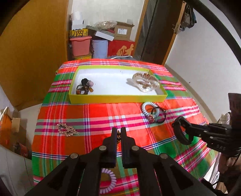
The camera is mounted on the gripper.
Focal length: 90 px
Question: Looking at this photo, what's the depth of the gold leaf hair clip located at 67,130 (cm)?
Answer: 17.4 cm

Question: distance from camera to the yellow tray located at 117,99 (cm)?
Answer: 23.4 cm

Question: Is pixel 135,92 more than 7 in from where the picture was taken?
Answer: yes

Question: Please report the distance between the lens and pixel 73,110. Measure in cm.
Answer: 21.0 cm

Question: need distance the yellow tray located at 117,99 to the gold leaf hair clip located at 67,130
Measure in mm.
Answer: 143 mm

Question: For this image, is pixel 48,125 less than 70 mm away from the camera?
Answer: no

